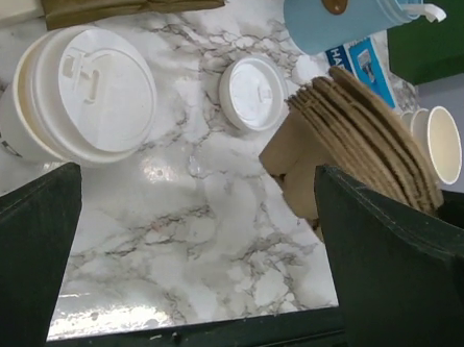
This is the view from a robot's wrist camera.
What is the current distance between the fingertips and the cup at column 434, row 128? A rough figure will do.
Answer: Looks like 40 centimetres.
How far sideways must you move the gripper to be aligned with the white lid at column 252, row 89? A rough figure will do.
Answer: Just about 5 centimetres to the right.
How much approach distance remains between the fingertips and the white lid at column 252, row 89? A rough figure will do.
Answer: Approximately 26 centimetres.
